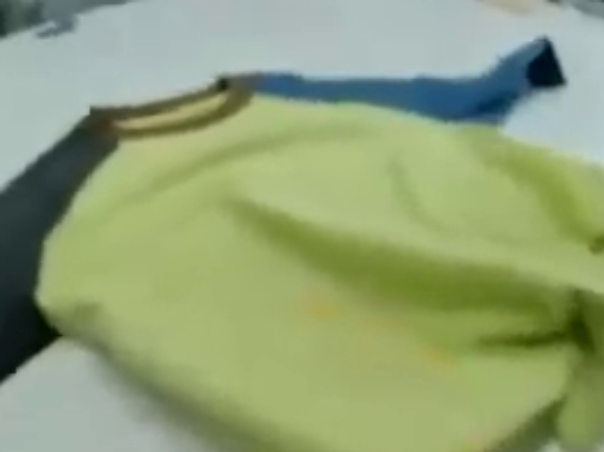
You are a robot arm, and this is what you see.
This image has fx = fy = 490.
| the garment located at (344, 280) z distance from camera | 21.7 centimetres. |
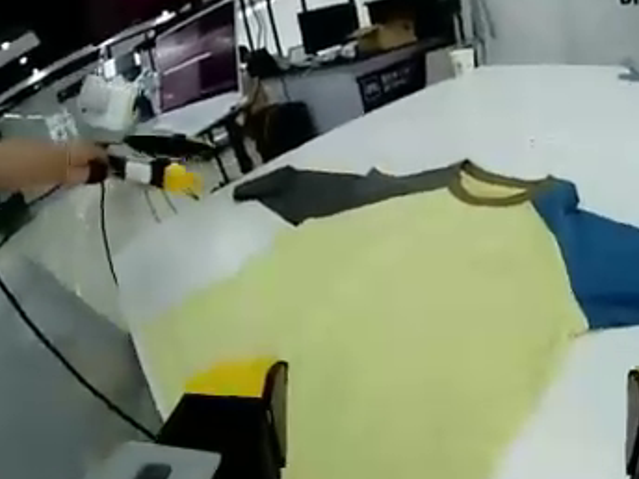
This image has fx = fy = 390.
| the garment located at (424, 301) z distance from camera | 31.6 centimetres. |
